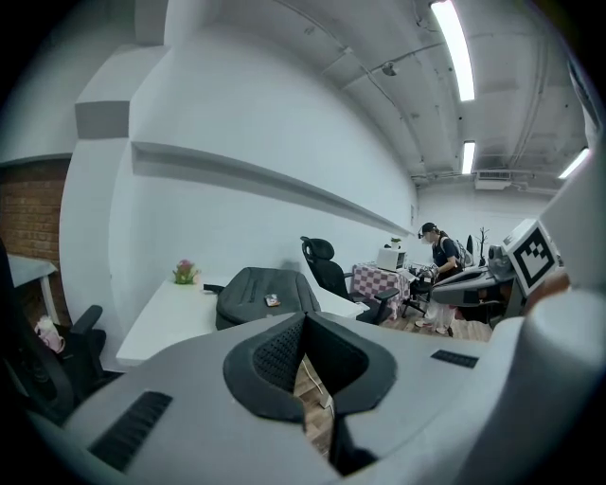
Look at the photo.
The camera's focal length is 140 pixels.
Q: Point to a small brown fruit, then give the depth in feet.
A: I don't see a small brown fruit.
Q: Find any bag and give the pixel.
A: (x=260, y=295)
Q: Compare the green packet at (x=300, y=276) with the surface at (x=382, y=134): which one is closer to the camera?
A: I don't see a green packet.
